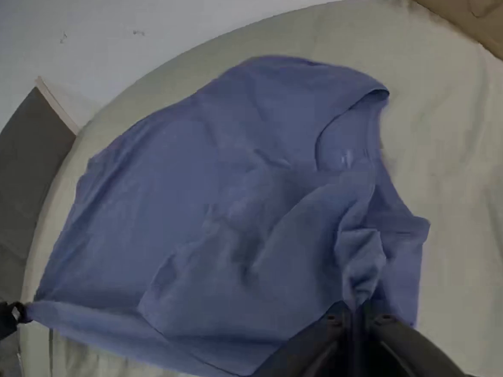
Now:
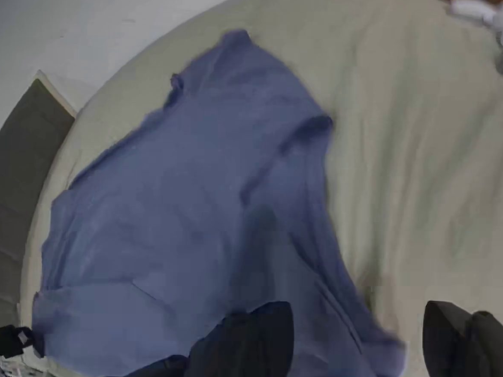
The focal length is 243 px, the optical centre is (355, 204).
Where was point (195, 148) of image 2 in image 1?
out of view
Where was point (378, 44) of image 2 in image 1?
out of view
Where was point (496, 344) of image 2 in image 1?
on the gripper
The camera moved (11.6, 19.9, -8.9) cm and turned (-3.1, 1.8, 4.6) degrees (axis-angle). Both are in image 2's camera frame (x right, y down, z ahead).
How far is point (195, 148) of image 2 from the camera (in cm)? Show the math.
Same point in image 1: out of view, so can't triangulate
Depth ≈ 23.4 cm
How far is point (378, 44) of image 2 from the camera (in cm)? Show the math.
Same point in image 1: out of view, so can't triangulate
Depth ≈ 27.9 cm
